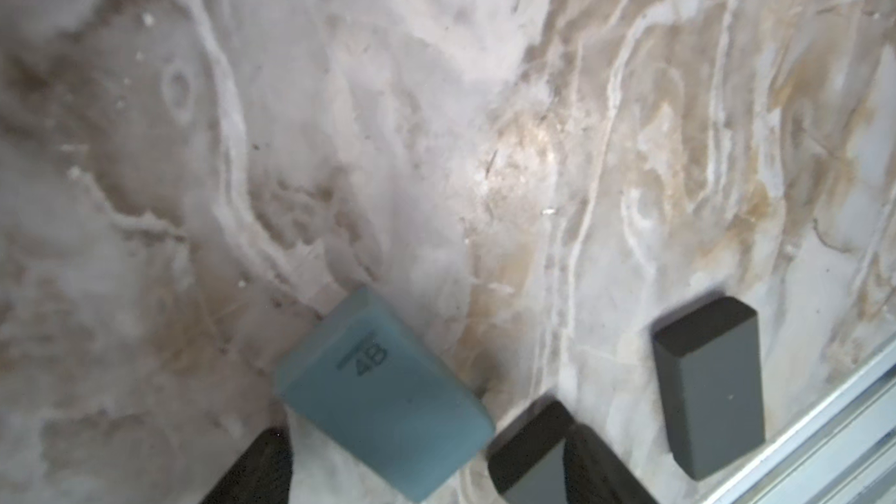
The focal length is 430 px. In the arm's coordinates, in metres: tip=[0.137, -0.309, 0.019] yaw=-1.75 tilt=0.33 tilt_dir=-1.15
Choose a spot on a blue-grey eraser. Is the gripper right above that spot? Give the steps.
Blue-grey eraser: at (359, 378)
Where the gripper would land: (428, 448)
Error right in the image ≈ -0.015 m
Error up in the image ≈ 0.020 m
Image right, in the arm's axes = (cos(yaw), sin(yaw)) = (cos(-1.75), sin(-1.75)) = (-0.178, -0.984)
Image up, in the arm's axes = (-sin(yaw), cos(yaw)) = (0.984, -0.178)
Move = error right × image right + error up × image up = -0.015 × (-0.178, -0.984) + 0.020 × (0.984, -0.178) = (0.022, 0.011) m
Goal = tip + move = (0.137, -0.309) + (0.022, 0.011) = (0.159, -0.298) m
Distance to move = √(0.022² + 0.011²) = 0.025 m
Lined up (within 0.02 m)? 0.025 ≥ 0.02, so no
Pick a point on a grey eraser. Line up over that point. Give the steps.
Grey eraser: at (707, 357)
Where the gripper would land: (428, 448)
Error right in the image ≈ 0.071 m
Error up in the image ≈ 0.010 m
Image right, in the arm's axes = (cos(yaw), sin(yaw)) = (cos(-1.75), sin(-1.75)) = (-0.178, -0.984)
Image up, in the arm's axes = (-sin(yaw), cos(yaw)) = (0.984, -0.178)
Move = error right × image right + error up × image up = 0.071 × (-0.178, -0.984) + 0.010 × (0.984, -0.178) = (-0.003, -0.072) m
Goal = tip + move = (0.137, -0.309) + (-0.003, -0.072) = (0.134, -0.381) m
Distance to move = √((-0.003)² + (-0.072)²) = 0.072 m
Already lined up (within 0.02 m)? 0.072 ≥ 0.02, so no
